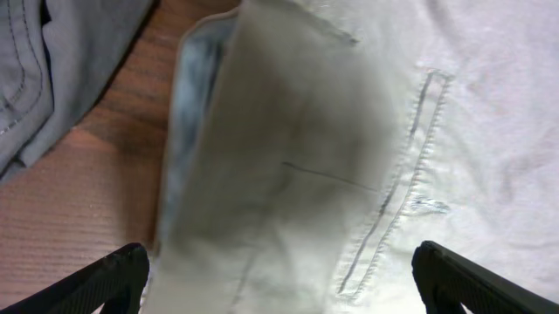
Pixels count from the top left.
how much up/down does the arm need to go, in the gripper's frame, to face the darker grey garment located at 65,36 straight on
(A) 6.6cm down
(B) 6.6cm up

(B) 6.6cm up

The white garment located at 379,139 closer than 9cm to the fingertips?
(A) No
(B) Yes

(A) No

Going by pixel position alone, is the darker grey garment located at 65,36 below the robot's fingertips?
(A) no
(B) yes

(A) no

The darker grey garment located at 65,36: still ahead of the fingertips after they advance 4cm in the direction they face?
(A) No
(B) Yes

(B) Yes

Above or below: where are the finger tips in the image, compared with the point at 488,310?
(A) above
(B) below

(A) above

